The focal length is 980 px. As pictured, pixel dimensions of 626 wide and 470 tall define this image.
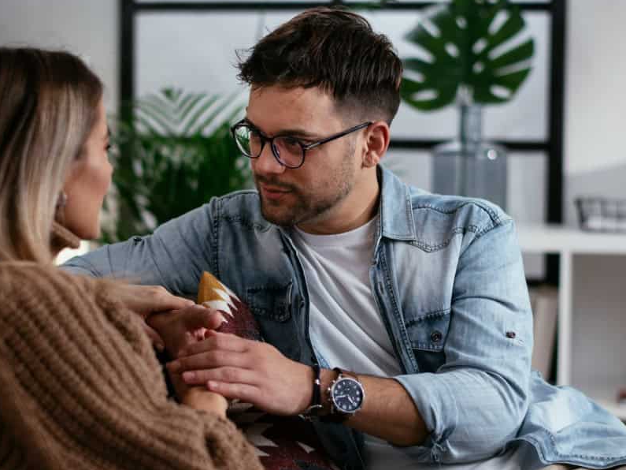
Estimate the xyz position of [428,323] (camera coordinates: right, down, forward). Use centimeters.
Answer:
(21, 16, 176)

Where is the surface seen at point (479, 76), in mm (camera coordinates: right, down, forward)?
(570, -540, 3371)

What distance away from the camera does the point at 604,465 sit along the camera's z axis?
170 cm

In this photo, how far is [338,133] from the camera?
1.84m

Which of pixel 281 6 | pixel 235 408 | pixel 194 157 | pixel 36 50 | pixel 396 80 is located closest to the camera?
pixel 36 50

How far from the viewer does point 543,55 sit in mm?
3660

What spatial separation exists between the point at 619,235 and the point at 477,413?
1.79m

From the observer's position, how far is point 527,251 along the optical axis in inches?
128

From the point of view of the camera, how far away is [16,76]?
1271mm

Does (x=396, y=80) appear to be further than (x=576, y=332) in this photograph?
No

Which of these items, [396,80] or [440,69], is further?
[440,69]

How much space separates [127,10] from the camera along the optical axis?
3.73m

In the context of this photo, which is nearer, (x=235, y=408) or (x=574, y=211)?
(x=235, y=408)

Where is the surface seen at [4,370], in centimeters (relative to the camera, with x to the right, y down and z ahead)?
(-35, 15, 111)

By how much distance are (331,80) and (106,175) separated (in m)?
0.57

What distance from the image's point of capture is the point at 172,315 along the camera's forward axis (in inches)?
62.0

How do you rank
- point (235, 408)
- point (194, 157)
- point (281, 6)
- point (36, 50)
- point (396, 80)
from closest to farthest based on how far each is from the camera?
point (36, 50) < point (235, 408) < point (396, 80) < point (194, 157) < point (281, 6)

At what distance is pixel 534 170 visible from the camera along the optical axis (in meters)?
3.70

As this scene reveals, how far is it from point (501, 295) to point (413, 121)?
2069 mm

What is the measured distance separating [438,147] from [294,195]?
170 centimetres

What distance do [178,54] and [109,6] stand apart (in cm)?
32

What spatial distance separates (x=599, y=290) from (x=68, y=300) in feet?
9.23

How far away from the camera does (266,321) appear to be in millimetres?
1822
